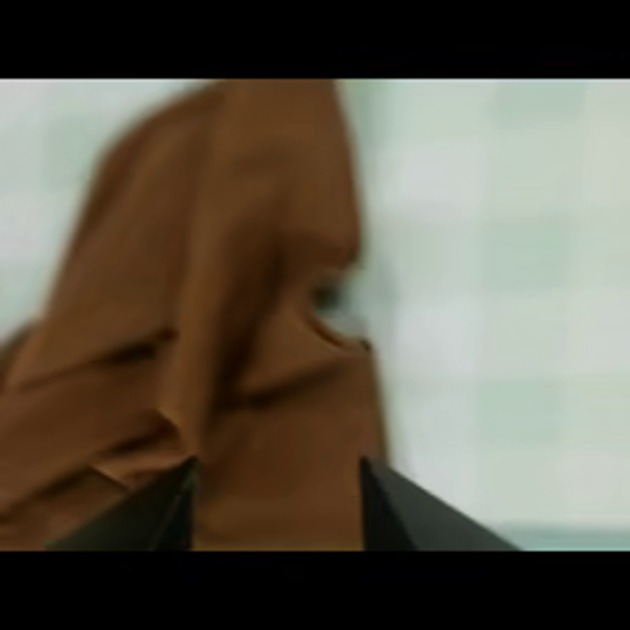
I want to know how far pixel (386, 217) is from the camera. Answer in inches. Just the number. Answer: 12.8
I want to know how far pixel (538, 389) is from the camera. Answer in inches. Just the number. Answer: 12.3
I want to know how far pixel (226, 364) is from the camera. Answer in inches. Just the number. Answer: 13.5
